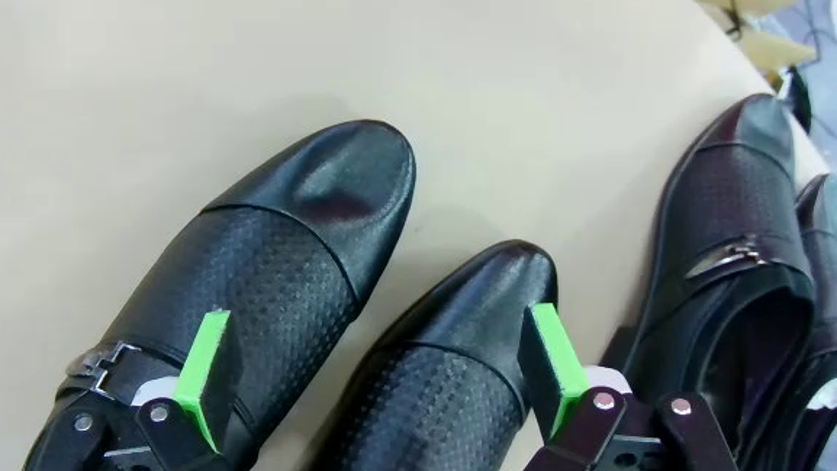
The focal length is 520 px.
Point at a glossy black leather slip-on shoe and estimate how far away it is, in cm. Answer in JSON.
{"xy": [287, 252], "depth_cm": 20.7}
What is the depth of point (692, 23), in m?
0.319
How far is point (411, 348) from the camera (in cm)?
22.1
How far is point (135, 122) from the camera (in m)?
0.249
